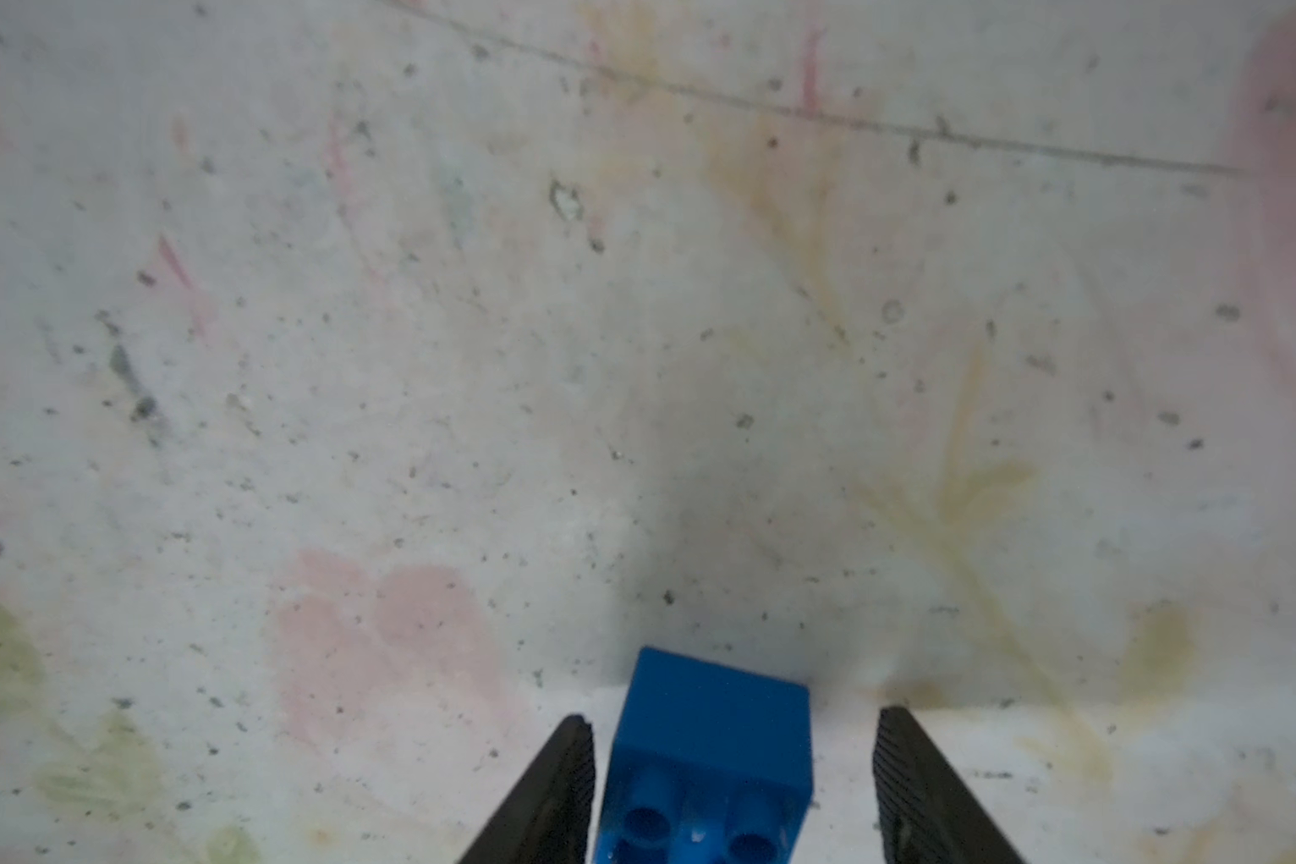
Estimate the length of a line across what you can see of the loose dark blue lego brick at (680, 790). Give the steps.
Real size ≈ 3.1 cm
Edge pixels: (608, 773), (803, 821)
Apparent size = √((803 - 608)² + (821 - 773)²) = 201 px
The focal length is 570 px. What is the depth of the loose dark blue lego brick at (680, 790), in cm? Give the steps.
Distance = focal length × real size / apparent size = 570 × 3.1 / 201 = 8.8 cm
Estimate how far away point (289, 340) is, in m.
0.089
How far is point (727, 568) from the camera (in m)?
0.097
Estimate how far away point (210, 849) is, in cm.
13.6
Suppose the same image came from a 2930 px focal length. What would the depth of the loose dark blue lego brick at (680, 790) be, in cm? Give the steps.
Distance = focal length × real size / apparent size = 2930 × 3.1 / 201 = 45.2 cm
